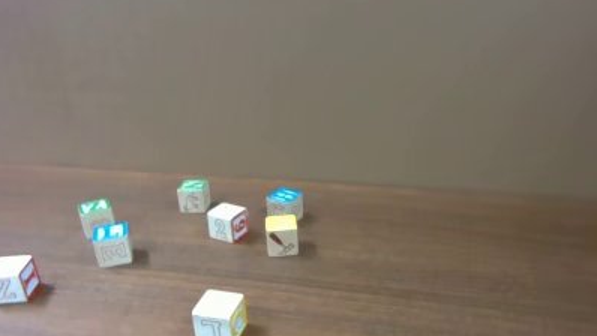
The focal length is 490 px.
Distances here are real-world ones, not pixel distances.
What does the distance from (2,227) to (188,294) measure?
10.76 inches

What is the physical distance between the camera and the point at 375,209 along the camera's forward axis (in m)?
0.569

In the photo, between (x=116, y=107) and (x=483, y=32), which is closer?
(x=483, y=32)

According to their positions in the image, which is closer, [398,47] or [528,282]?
[528,282]

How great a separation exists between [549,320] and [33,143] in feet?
2.326

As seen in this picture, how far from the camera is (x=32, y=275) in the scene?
443mm

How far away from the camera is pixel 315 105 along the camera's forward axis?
61.6 centimetres

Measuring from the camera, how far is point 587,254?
1.491 feet

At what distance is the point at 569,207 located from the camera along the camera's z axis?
54.9cm

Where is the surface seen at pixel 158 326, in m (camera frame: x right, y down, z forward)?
(-0.111, 0.127, 0.392)

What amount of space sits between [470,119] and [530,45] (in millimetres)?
103

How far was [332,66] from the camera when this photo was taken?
0.591 meters

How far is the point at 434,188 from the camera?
0.616 meters

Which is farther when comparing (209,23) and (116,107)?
(116,107)

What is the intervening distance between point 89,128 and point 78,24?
0.453 ft

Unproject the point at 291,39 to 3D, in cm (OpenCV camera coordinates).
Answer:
(-0.6, -15.1, 59.2)

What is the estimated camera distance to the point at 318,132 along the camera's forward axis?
24.71 inches

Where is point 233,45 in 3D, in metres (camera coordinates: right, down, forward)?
(-0.077, -0.148, 0.612)

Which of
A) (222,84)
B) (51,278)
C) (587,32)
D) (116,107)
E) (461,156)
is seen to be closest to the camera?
(51,278)

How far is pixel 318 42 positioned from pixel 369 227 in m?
0.227

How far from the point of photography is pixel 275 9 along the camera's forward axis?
583mm

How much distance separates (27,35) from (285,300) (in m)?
0.514

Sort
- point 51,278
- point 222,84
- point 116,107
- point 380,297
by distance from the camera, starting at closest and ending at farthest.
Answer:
point 380,297, point 51,278, point 222,84, point 116,107
